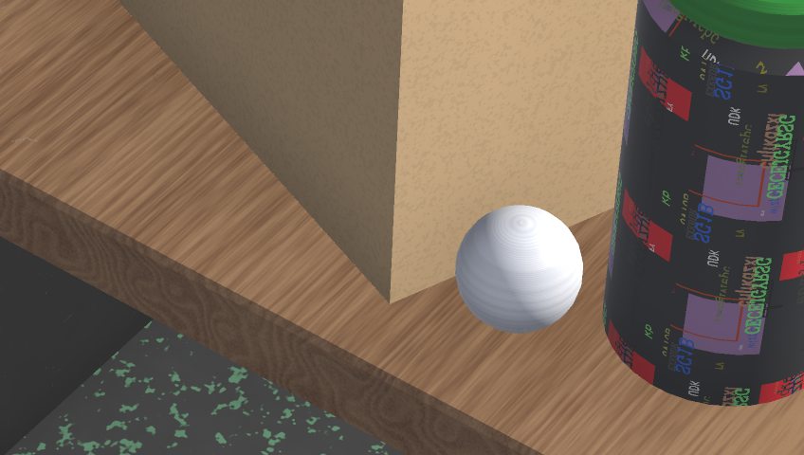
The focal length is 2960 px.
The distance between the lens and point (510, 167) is 0.883 metres.
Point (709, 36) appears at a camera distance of 0.775 metres.
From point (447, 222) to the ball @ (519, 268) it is 0.035 metres.
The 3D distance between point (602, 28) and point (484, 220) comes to 0.066 metres.
